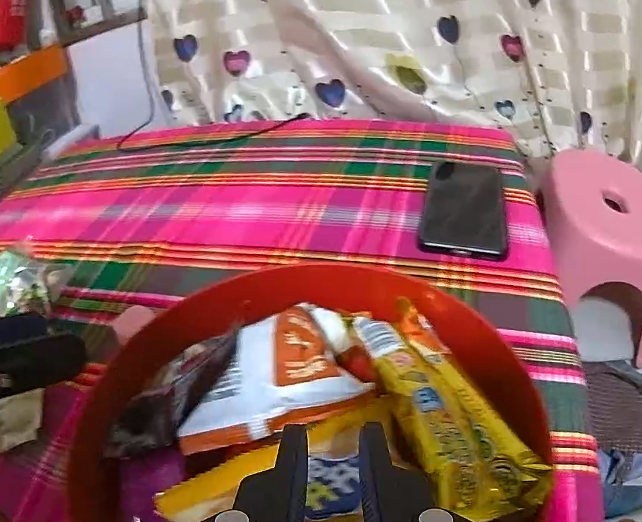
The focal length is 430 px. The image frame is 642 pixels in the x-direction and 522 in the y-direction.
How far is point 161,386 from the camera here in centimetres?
19.6

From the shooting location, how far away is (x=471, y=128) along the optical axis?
57.0cm

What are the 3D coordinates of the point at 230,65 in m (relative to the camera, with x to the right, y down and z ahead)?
(-0.157, -0.344, 0.695)

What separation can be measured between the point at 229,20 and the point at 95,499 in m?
0.71

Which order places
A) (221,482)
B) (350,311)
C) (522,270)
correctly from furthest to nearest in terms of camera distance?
(522,270) > (350,311) > (221,482)

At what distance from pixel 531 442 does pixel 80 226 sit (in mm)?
483

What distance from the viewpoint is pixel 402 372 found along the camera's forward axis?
0.19 m

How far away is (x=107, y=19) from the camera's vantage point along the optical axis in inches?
29.21

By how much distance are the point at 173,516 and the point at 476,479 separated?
117 mm

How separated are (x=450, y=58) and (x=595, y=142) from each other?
0.27 metres

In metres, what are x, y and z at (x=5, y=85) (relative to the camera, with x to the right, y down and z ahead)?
(-0.609, -0.369, 0.636)

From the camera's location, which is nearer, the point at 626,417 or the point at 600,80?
the point at 626,417

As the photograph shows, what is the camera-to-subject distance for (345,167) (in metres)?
0.48

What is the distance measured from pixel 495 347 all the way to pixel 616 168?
21.54 inches

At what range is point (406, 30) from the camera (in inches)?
22.44

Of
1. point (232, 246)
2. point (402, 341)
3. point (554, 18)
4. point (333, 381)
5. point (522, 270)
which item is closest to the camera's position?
point (333, 381)

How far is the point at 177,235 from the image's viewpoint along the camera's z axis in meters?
0.40

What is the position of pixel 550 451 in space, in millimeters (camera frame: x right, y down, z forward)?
(92, 73, 143)

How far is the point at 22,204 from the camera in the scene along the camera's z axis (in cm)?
54.3

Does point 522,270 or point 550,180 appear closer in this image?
point 522,270

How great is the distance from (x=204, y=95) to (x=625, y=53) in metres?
0.68

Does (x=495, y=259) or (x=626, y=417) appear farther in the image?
(x=626, y=417)

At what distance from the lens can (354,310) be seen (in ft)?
0.84
